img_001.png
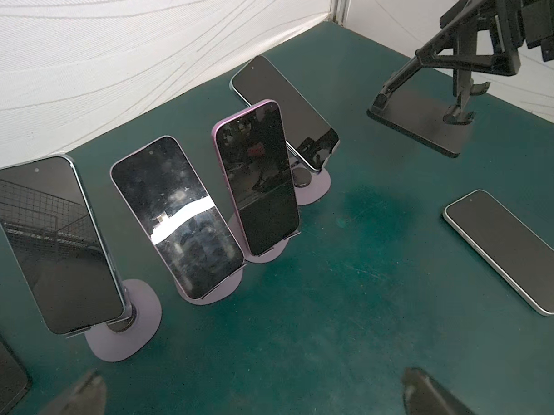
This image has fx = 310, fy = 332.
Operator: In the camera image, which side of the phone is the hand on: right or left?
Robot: left
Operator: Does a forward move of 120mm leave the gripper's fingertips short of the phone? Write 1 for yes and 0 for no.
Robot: 1
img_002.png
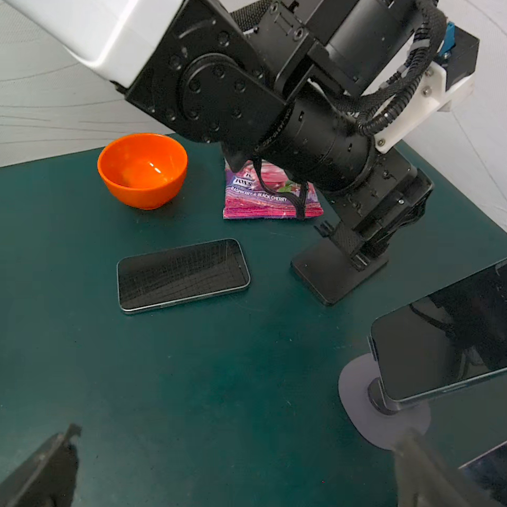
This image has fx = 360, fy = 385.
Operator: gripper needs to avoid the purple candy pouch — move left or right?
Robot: left
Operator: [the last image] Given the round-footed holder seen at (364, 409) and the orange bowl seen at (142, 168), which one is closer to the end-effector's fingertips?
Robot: round-footed holder
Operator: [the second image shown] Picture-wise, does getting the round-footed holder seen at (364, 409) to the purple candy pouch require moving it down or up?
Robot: up
